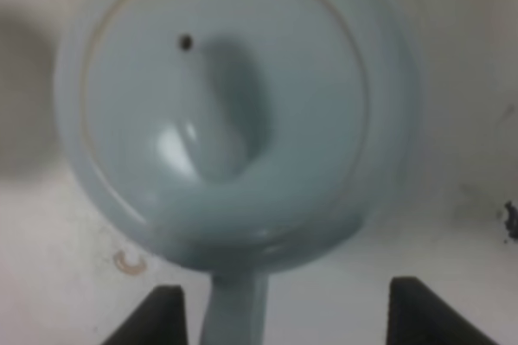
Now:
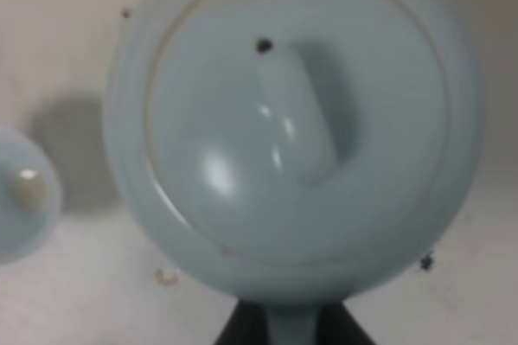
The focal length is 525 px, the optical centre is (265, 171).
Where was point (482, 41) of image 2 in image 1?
out of view
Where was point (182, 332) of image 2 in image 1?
hidden
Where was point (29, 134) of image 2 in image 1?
out of view
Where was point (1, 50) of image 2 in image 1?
out of view
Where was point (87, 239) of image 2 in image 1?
[24, 212]
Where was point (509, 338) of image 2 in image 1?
out of view
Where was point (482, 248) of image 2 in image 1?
out of view
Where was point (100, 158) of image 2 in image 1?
[25, 101]
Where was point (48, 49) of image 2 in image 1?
out of view
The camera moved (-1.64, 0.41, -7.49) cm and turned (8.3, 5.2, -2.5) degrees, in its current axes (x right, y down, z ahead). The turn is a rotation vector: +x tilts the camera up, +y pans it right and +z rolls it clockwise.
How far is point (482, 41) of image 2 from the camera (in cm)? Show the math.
In image 1: out of view, so can't triangulate
Depth by eye: about 22.5 cm
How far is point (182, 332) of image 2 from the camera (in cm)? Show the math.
In image 1: hidden, so can't triangulate
Depth by eye: about 24.5 cm
